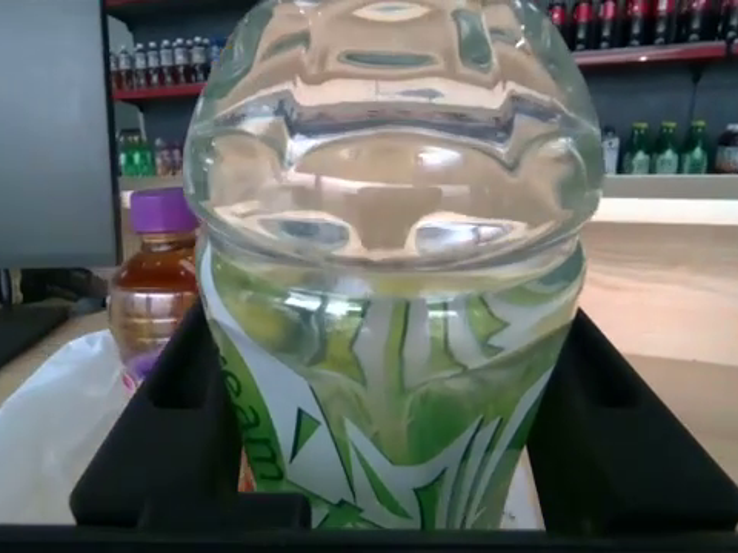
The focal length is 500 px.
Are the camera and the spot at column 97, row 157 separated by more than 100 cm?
no

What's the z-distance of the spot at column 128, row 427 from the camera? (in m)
Estimated at 0.074 m.

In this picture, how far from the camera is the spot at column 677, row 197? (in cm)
I'd say 39.7 cm.

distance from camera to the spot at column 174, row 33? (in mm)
It's about 1902 mm away.

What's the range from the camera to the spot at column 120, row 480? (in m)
It's about 0.065 m away.

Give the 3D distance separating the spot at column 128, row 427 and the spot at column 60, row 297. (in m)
Close to 0.802 m.

